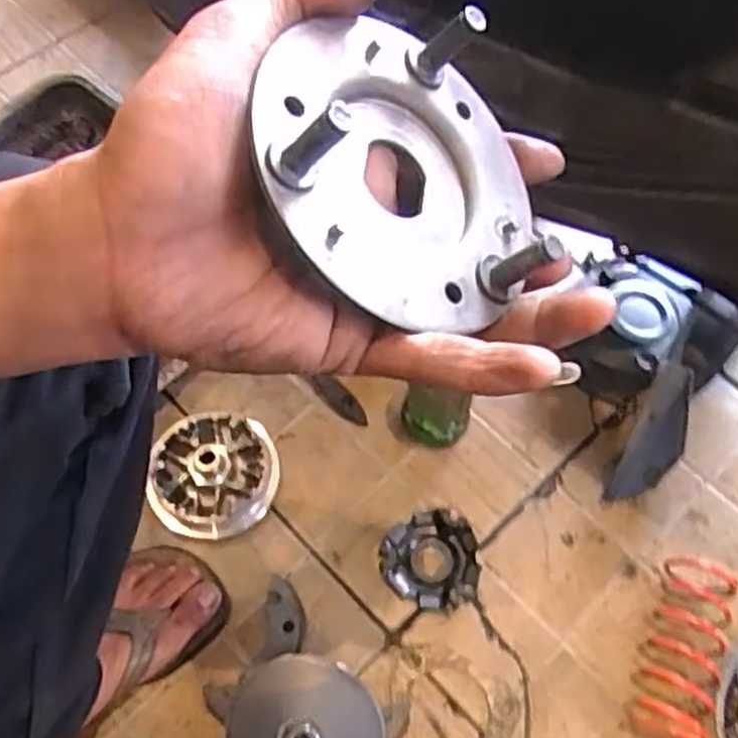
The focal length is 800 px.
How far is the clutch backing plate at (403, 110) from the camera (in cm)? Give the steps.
Edge pixels: (469, 8), (469, 336)
Actual size ≈ 10.0 cm
Apparent size = 336 − 8 = 328 px
Distance = focal length × actual size ÷ apparent size = 800 × 10.0 ÷ 328 = 24.4 cm
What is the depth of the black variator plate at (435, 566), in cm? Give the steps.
Edge pixels: (431, 508), (432, 612)
Actual size ≈ 9.0 cm
Apparent size = √((432 − 431)² + (612 − 508)²) = 104 px
Distance = focal length × actual size ÷ apparent size = 800 × 9.0 ÷ 104 = 69.2 cm
